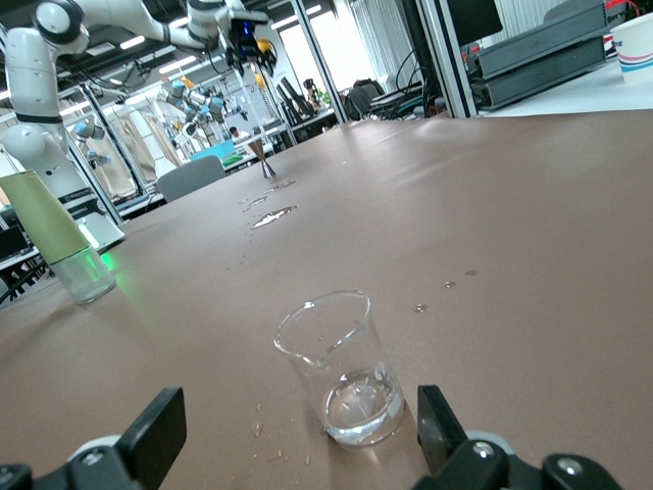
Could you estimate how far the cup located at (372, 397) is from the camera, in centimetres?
roughly 18.5 centimetres
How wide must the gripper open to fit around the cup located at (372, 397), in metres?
roughly 0.042 metres
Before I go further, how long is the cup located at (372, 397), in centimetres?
roughly 7.5 centimetres
